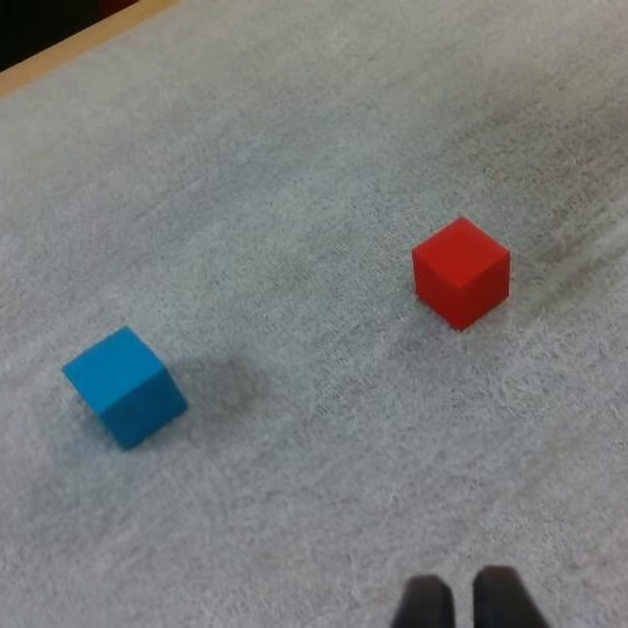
Prompt: Pushing the red cube at (462, 272) away from the blue cube at (124, 385): right or left, camera view?
Response: Right

Prompt: If the blue cube at (124, 385) and the red cube at (462, 272) traded places in a tray, with the blue cube at (124, 385) moving to where the red cube at (462, 272) is, which way in the image would the blue cube at (124, 385) move, left or right?
Response: Right

